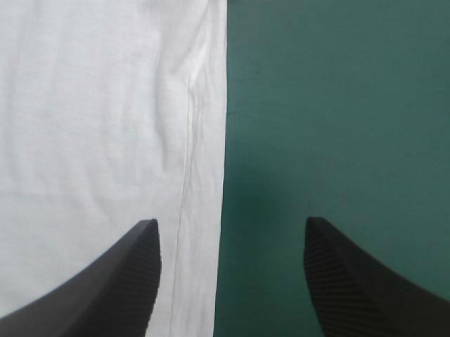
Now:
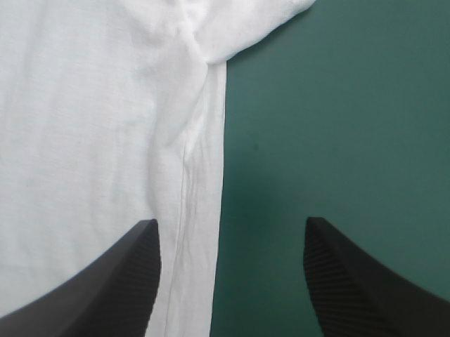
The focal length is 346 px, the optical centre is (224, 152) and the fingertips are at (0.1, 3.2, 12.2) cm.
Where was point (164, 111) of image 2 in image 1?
[168, 39]
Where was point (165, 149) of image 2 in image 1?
[171, 76]
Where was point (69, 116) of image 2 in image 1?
[79, 49]
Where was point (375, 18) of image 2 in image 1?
out of view
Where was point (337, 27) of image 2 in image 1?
out of view
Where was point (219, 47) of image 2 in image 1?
out of view
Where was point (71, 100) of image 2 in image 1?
[80, 33]
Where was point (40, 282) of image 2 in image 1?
[56, 210]
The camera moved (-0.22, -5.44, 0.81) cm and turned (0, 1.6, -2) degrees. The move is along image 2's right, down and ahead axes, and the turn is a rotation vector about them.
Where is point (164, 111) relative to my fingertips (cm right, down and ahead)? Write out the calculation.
Same point in image 1: (168, 39)
Lens distortion: small
With the camera's turn undone = (168, 39) rotated by (0, -1.6, 2) degrees = (162, 36)
Shift in y = 36 - 111 = -75 px
Pixels from centre = 36 - 152 = -116 px
Depth = (focal length × move down - pixels from centre × move ahead) / shift = (346 × (-5.44) - (-116) × 0.81) / (-75) = (-1882.24 - (-93.96)) / (-75) = -1788.28 / (-75) = 23.8 cm
Right of the camera = (x - centre x) × depth / focal length = (164 - 224) × 23.8 / 346 = -4.1 cm
Down from the camera = (y - centre y) × depth / focal length = (111 - 152) × 23.8 / 346 = -2.8 cm
From the fingertips = (right, down, depth) - fingertips = (-4.1, -2.8, 23.8) - (0.1, 3.2, 12.2) = (-4.2, -6.0, 11.6) cm
Between the fingers? no
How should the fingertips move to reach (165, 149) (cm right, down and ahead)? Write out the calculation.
Same point in image 1: (171, 76)
Lens distortion: small
With the camera's turn undone = (171, 76) rotated by (0, -1.6, 2) degrees = (164, 74)
Shift in y = 74 - 149 = -75 px
Pixels from centre = 74 - 152 = -78 px
Depth = (focal length × move down - pixels from centre × move ahead) / shift = (346 × (-5.44) - (-78) × 0.81) / (-75) = (-1882.24 - (-63.18)) / (-75) = -1819.06 / (-75) = 24.3 cm
Right of the camera = (x - centre x) × depth / focal length = (165 - 224) × 24.3 / 346 = -4.1 cm
Down from the camera = (y - centre y) × depth / focal length = (149 - 152) × 24.3 / 346 = -0.2 cm
From the fingertips = (right, down, depth) - fingertips = (-4.1, -0.2, 24.3) - (0.1, 3.2, 12.2) = (-4.2, -3.4, 12.1) cm
Between the fingers? no
